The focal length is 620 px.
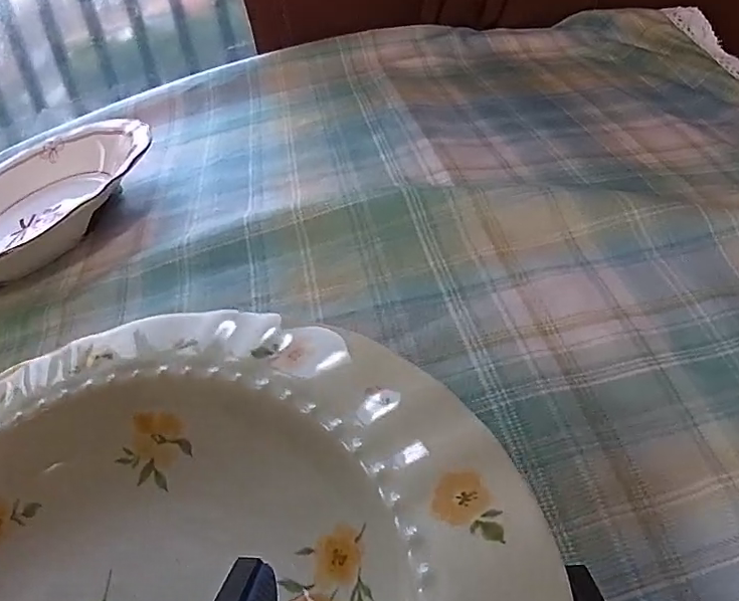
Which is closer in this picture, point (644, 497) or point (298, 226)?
point (644, 497)

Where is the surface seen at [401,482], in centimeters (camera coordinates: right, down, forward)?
(0.6, 3.6, 11.8)

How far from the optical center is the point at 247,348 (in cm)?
15.4

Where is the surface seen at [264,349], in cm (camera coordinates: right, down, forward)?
(-2.6, 1.2, 15.3)

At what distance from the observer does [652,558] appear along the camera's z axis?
140 millimetres

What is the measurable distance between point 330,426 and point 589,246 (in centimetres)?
15.6

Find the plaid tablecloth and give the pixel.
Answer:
(718, 334)

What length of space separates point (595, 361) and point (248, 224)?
6.90 inches

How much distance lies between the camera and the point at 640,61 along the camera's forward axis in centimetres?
42.0

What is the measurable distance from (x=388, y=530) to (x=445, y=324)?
11.7 centimetres

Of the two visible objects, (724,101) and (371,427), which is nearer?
(371,427)

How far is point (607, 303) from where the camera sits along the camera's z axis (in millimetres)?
219

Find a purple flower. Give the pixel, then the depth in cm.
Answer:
(24, 208), 37.4 cm

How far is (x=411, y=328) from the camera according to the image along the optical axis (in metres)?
0.223

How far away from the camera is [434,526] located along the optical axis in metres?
0.109

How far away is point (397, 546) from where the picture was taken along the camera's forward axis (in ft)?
0.360

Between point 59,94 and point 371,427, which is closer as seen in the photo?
point 371,427

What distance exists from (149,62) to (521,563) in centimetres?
213.7

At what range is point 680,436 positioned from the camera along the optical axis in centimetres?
16.8
